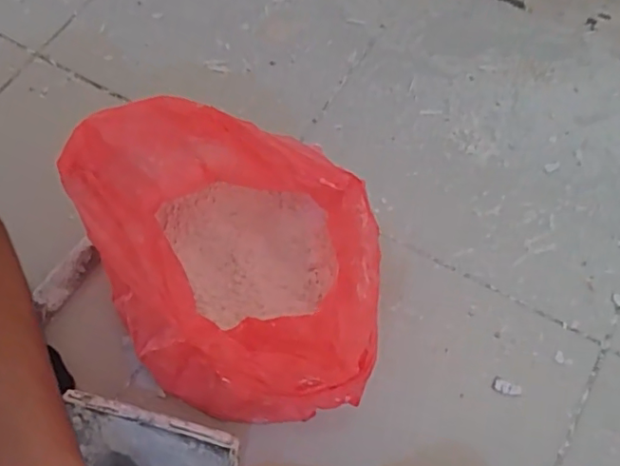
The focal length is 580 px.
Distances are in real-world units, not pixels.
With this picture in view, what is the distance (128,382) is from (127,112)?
218 mm

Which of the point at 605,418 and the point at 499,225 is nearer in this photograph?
the point at 605,418

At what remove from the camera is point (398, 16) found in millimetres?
609

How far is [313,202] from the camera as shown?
0.46 meters

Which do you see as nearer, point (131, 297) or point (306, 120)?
point (131, 297)

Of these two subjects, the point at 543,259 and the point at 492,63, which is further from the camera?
the point at 492,63

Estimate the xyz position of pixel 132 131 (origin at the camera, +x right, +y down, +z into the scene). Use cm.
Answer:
(-12.1, -6.9, 39.0)

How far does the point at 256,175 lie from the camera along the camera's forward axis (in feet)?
1.39

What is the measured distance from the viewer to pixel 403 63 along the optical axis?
1.892 ft

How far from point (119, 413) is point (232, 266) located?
0.468 ft

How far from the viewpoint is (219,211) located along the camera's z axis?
0.48 metres

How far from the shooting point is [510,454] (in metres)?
0.42

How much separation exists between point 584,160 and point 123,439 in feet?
1.46

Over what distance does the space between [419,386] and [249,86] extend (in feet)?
1.07

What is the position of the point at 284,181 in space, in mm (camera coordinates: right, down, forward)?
(-19, -38, 424)

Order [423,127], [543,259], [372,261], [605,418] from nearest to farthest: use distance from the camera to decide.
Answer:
[372,261], [605,418], [543,259], [423,127]

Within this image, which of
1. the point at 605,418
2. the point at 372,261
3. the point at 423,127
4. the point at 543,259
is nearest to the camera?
the point at 372,261

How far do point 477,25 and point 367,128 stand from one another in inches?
6.72

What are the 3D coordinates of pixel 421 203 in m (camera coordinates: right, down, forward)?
(0.097, -0.026, 0.512)

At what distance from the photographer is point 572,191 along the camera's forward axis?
0.51 meters

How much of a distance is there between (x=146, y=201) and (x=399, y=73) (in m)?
0.29

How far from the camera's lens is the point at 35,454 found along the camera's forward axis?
0.30 metres

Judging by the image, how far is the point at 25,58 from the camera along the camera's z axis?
0.60 m
